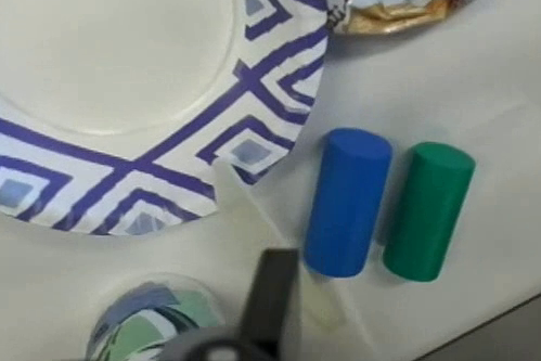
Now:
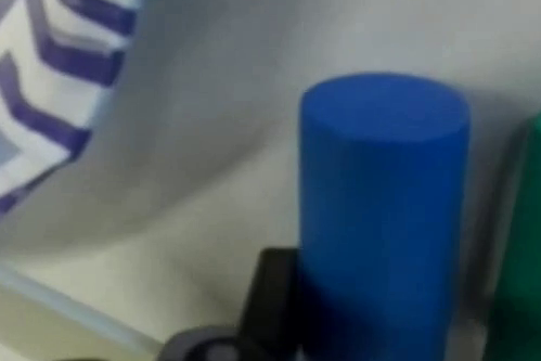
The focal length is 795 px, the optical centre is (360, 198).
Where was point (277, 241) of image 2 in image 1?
[295, 202]
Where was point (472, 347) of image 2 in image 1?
[372, 253]
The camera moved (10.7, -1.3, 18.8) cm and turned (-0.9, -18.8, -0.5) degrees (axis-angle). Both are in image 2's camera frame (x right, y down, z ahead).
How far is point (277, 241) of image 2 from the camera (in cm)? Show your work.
Match in image 1: (295, 202)
Lens distortion: small
Without the rotation = (295, 202) rotated by (0.9, 18.8, 0.5) degrees = (560, 190)
Shift in x = 560 - 277 = 283 px
Pixels from centre = 560 - 360 = 200 px
Depth = (focal length * move right - pixels from centre * move ahead) / shift = (795 * 10.7 - 200 * 18.8) / 283 = (8506.5 - 3760) / 283 = 4746.5 / 283 = 16.8 cm
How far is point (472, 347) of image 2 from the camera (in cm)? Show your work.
Match in image 1: (372, 253)
Lens distortion: small
Without the rotation = (372, 253) rotated by (0.9, 18.8, 0.5) degrees = (643, 245)
Shift in x = 643 - 472 = 171 px
Pixels from centre = 643 - 360 = 283 px
Depth = (focal length * move right - pixels from centre * move ahead) / shift = (795 * 10.7 - 283 * 18.8) / 171 = (8506.5 - 5320.4) / 171 = 3186.1 / 171 = 18.6 cm
